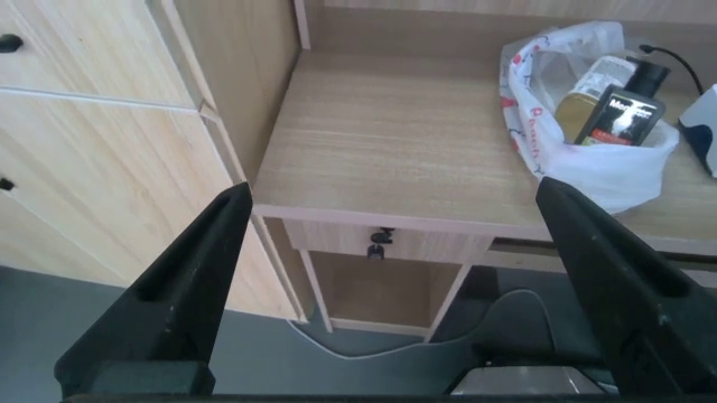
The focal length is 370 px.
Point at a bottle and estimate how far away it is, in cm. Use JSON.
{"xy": [625, 115], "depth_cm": 43.7}
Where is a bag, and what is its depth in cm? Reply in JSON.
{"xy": [613, 172], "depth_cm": 40.6}
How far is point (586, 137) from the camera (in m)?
0.466
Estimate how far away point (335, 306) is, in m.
1.002
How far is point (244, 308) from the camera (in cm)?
102.3
